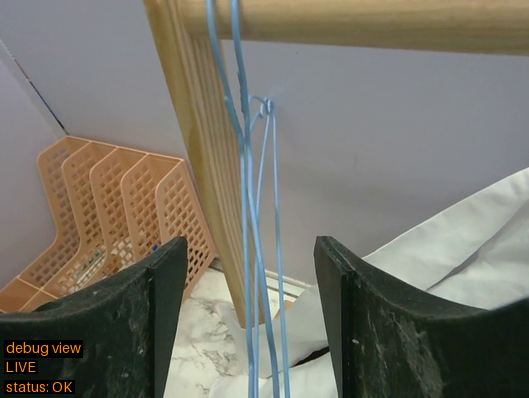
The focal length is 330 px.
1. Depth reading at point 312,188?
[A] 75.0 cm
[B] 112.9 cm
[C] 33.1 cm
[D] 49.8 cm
D
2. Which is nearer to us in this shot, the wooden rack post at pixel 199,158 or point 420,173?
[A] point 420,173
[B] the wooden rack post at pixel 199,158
B
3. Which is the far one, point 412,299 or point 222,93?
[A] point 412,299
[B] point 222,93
B
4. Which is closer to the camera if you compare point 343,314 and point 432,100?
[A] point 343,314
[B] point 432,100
A
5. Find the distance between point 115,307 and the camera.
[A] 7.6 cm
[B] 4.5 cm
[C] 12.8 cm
A
